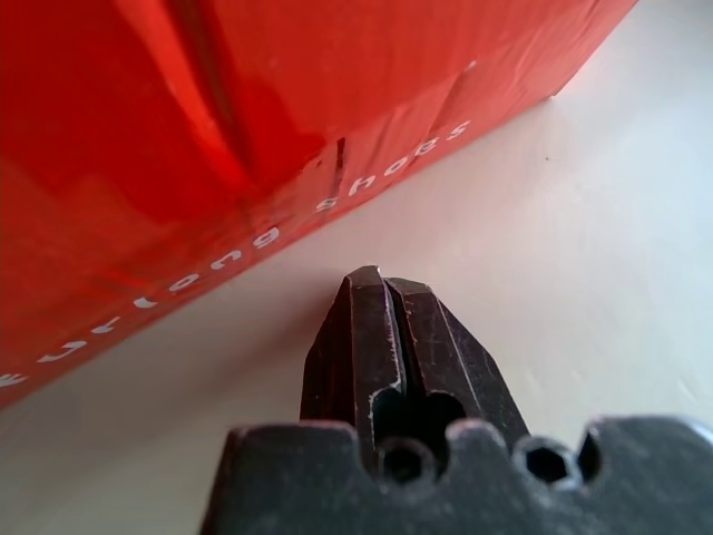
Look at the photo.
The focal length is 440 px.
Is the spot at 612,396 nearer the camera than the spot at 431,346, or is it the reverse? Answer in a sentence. The nearer one is the spot at 431,346.
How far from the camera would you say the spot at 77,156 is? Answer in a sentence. I'd say 6.2 cm.
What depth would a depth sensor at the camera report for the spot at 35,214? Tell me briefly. 6.5 cm, roughly.
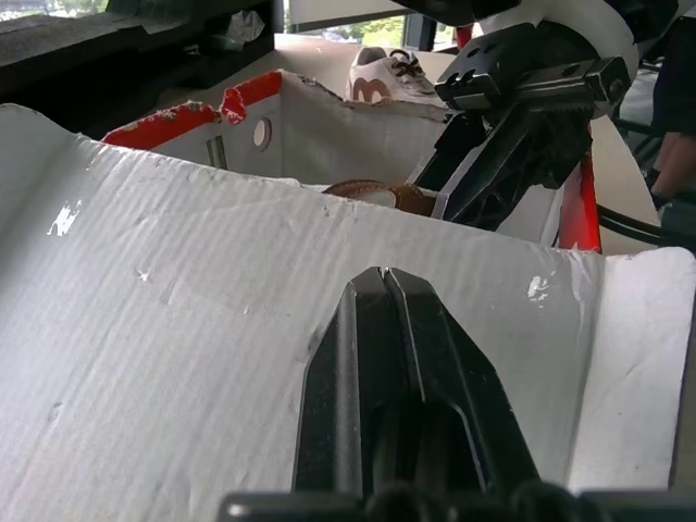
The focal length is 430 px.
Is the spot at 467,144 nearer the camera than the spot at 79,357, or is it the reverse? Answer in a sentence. The nearer one is the spot at 79,357.
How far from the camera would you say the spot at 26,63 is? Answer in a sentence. I'd say 25.7 cm.
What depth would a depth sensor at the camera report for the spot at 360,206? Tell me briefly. 12.1 cm, roughly.
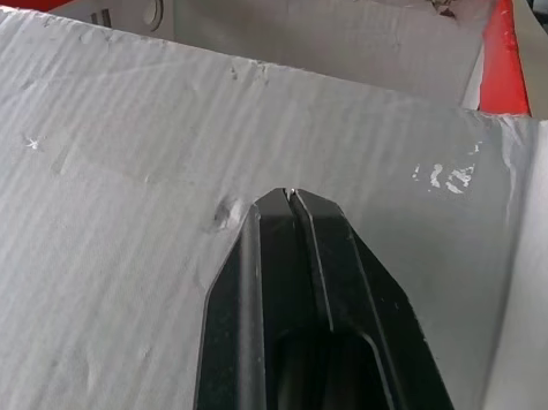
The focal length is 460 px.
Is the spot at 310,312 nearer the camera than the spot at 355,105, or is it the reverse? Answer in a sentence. The nearer one is the spot at 310,312.
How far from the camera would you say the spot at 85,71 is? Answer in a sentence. I'd say 12.0 cm.
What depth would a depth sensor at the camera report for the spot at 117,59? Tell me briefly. 12.1 cm, roughly.
